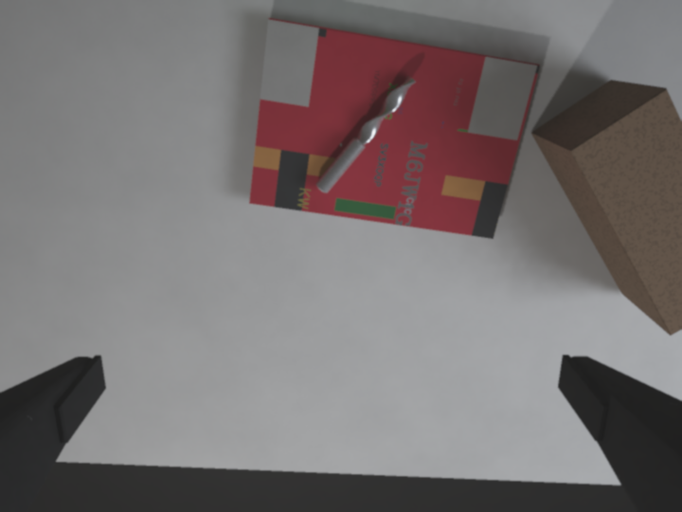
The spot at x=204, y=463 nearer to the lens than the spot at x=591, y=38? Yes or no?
no

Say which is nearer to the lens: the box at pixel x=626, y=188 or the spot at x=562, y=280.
the box at pixel x=626, y=188

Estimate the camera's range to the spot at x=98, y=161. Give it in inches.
15.4 inches

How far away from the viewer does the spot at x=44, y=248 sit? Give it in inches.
16.3 inches

